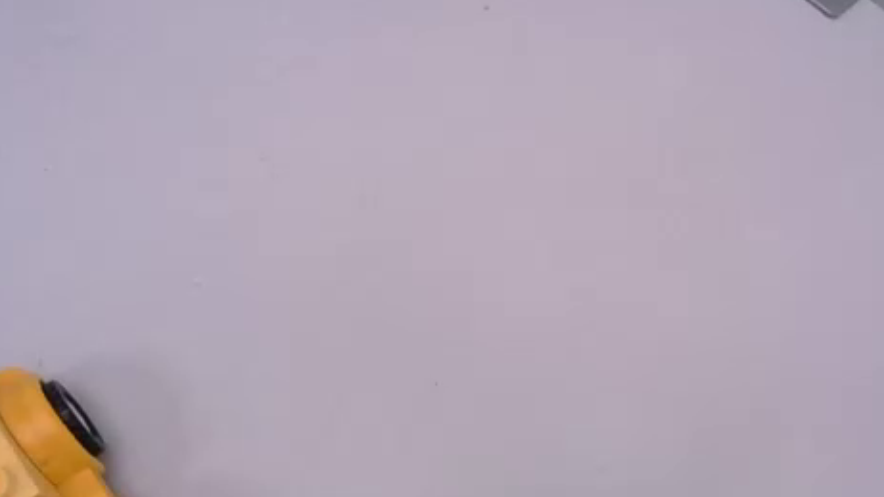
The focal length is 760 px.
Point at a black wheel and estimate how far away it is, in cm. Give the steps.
Position in the image: (75, 419)
Opposite edges: (46, 380), (100, 452)
Size in the image = √((100 - 46)² + (452 - 380)²) = 90 px
True size ≈ 2.6 cm
Depth = focal length × true size / size in the image = 760 × 2.6 / 90 = 22.0 cm
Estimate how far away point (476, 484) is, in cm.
24.6
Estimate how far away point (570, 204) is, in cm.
30.0
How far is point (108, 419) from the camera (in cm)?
23.8
